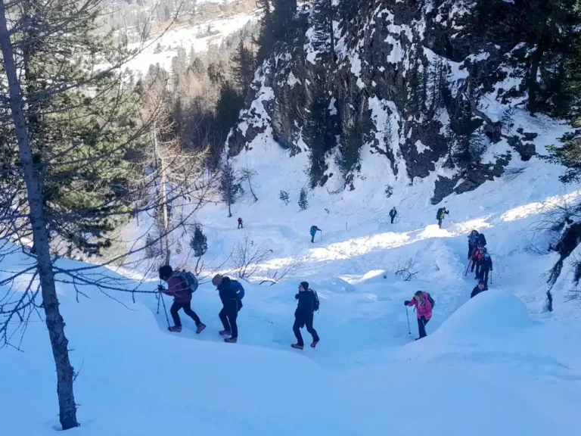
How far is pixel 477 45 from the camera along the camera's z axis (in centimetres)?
2582

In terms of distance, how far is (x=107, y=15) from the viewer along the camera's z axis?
4941mm

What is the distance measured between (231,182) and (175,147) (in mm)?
20364

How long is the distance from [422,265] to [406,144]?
14.9m

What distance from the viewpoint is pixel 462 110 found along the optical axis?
26.4m

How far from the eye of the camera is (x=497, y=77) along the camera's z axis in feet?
82.7

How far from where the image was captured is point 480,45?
25726 millimetres

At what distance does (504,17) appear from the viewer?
24919 mm

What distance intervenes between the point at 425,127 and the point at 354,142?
7.72 meters

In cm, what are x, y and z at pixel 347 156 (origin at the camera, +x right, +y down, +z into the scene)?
(498, -532, 3573)

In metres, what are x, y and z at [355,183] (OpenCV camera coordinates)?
(5.43, -2.86, 34.37)

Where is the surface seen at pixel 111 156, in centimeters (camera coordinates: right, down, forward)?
(-188, -65, 460)

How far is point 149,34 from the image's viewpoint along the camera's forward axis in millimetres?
4357

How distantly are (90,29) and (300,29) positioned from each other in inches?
1689

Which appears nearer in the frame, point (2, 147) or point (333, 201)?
point (2, 147)

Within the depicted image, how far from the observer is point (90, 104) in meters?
4.27

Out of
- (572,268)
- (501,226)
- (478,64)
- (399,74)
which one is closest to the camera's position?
(572,268)

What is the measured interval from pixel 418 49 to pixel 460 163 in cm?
890

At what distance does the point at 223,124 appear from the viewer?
54081 mm

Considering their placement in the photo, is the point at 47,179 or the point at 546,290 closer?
the point at 47,179

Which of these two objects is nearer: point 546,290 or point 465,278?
point 546,290

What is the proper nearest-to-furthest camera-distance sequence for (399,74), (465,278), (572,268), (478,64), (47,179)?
(47,179), (572,268), (465,278), (478,64), (399,74)

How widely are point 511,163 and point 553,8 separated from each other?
8.33 m
